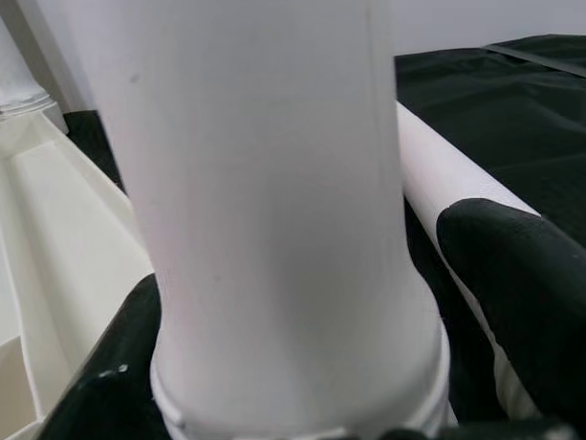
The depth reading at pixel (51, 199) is 13.9 inches.
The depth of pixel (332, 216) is 2.5 inches.
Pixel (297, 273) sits 2.5 inches from the camera.
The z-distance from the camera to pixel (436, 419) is 2.5 inches.
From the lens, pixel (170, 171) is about 2.4 inches away.
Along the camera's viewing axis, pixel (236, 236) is 2.4 inches out.
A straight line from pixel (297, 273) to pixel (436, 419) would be 1.3 inches long.
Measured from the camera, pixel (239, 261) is 2.5 inches away.
